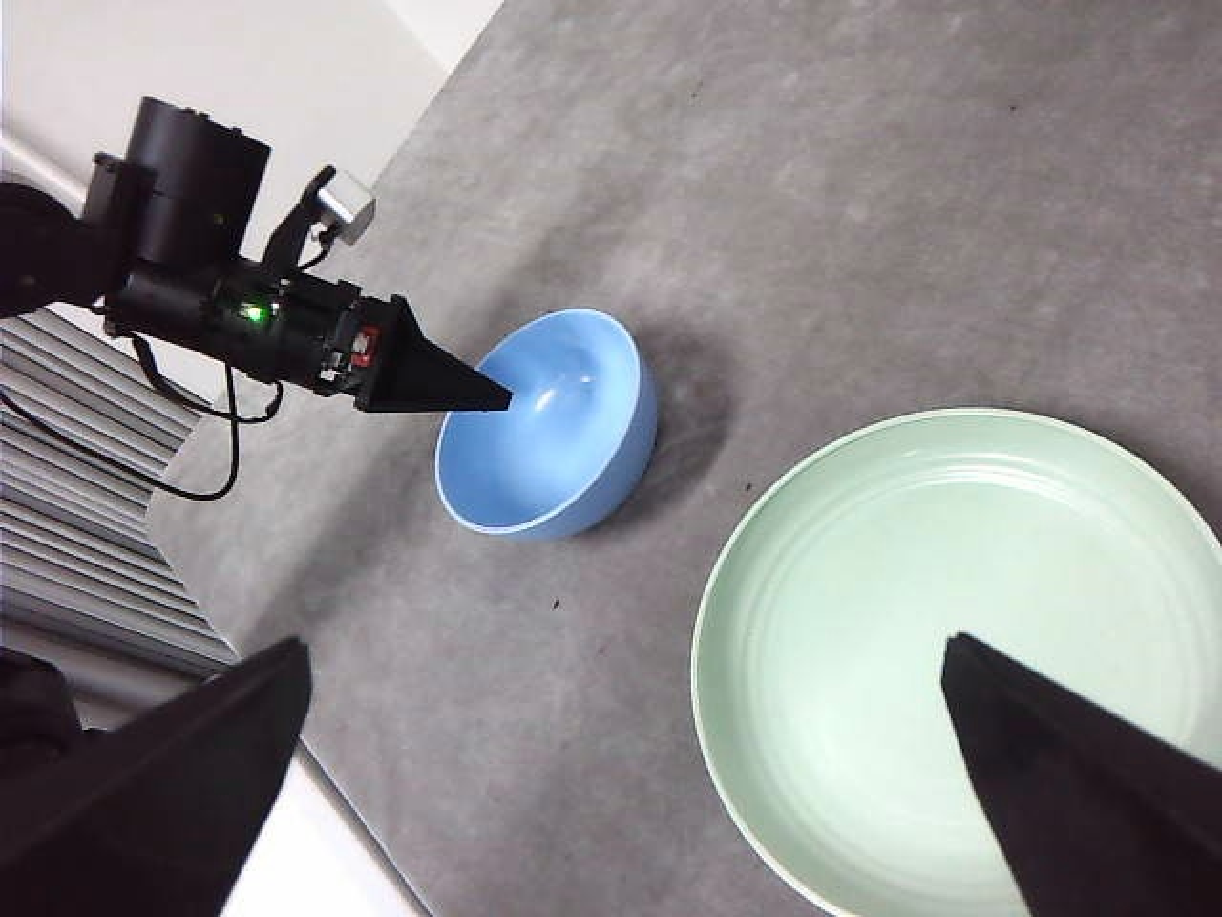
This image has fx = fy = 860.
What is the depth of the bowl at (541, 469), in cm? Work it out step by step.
True size ≈ 12.9 cm
Edge pixels: (487, 533), (620, 326)
Apparent size = √((620 − 487)² + (533 − 326)²) = 246 px
Depth = focal length × true size / apparent size = 860 × 12.9 / 246 = 45.1 cm
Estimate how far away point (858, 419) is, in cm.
40.9
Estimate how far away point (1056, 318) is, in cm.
37.8
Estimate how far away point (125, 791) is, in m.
0.084
